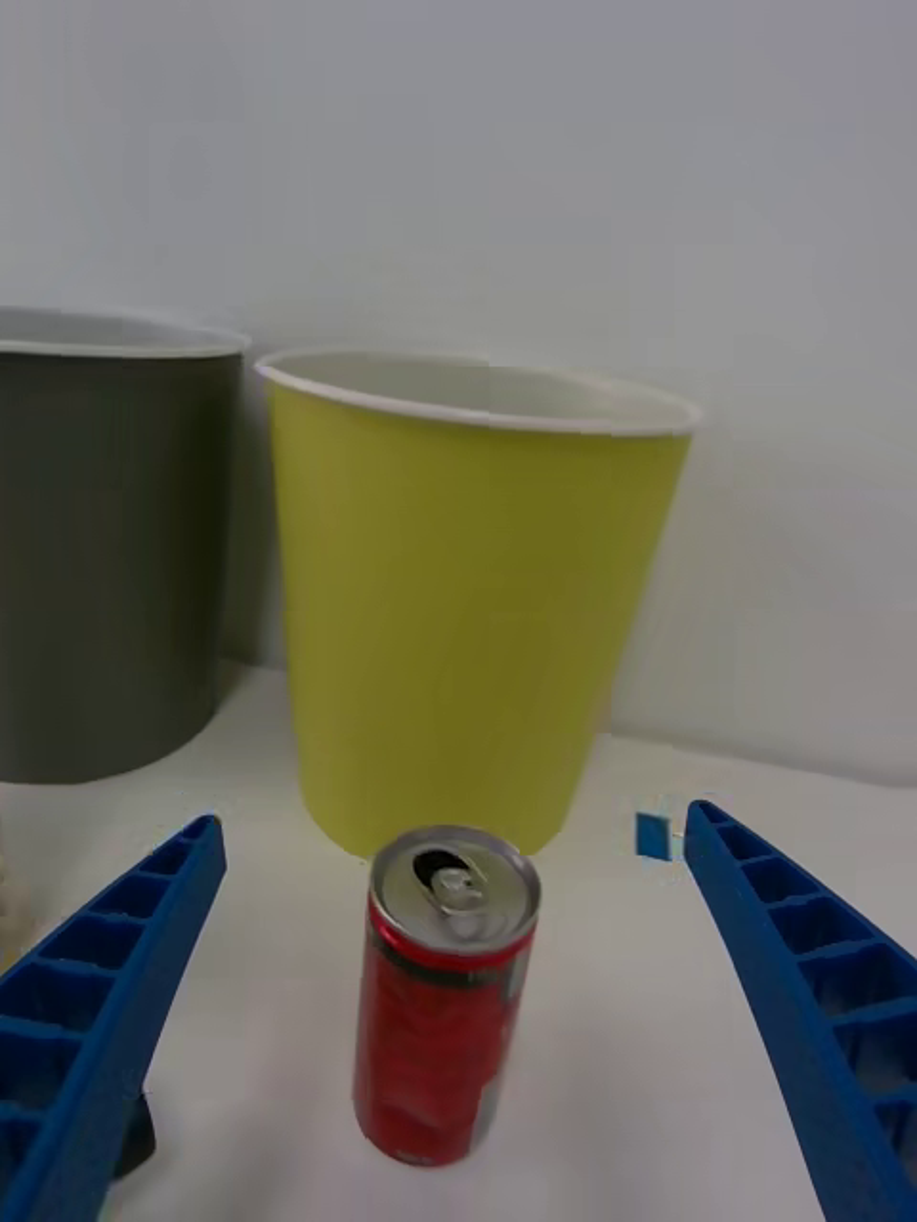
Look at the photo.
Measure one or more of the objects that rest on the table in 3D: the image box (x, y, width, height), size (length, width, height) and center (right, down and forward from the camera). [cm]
red soda can: [353, 827, 188, 340]; [4.9, 4.8, 10.4]; [-0.7, 13.1, 24.6] cm

